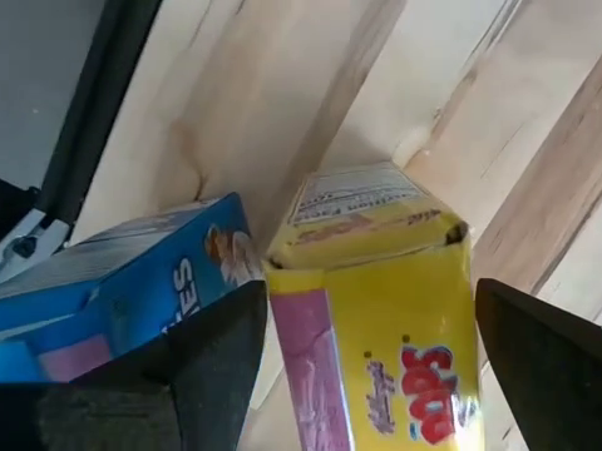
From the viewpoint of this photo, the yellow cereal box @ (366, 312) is 79 millimetres away.
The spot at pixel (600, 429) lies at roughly 59 millimetres from the camera.
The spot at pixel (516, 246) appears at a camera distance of 196 millimetres.
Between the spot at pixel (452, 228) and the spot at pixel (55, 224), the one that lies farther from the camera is the spot at pixel (55, 224).
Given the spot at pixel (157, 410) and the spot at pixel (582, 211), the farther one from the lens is the spot at pixel (582, 211).
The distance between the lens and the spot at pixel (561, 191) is 188 millimetres.
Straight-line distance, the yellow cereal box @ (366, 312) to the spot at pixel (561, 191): 161 millimetres.
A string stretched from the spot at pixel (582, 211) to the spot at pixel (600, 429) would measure 165 millimetres.
